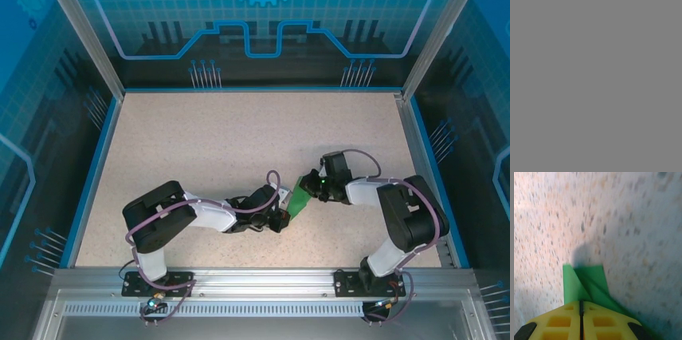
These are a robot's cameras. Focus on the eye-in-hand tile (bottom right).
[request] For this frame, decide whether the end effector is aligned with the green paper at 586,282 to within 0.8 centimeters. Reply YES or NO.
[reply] NO
